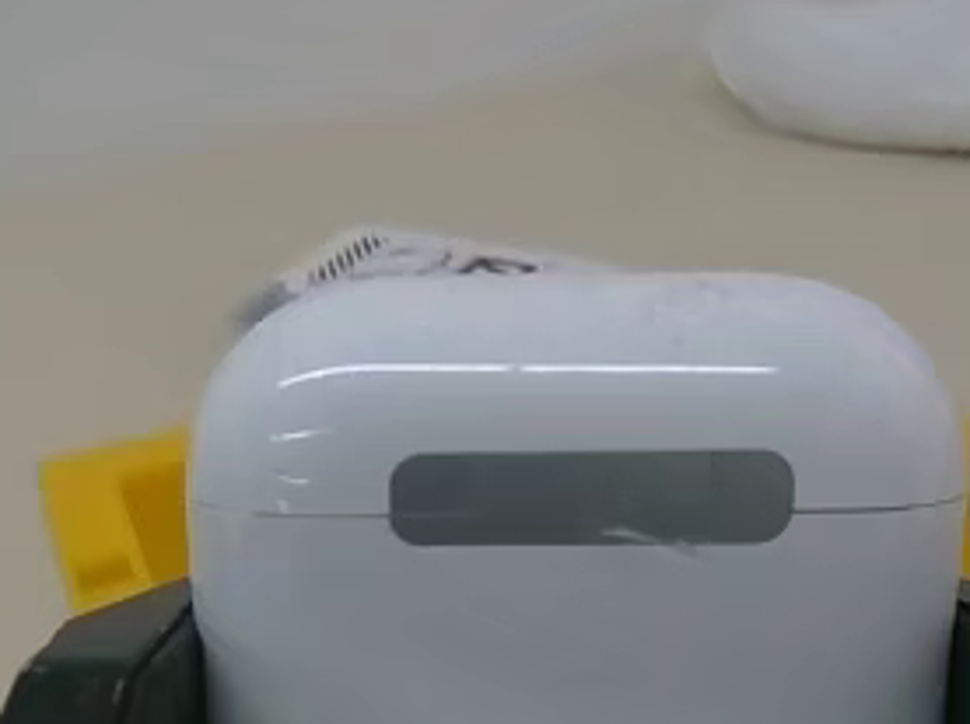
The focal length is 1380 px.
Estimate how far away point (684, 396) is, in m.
0.083
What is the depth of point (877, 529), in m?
0.083
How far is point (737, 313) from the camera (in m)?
0.085
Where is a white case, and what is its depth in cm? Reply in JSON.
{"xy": [576, 564], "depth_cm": 8.4}
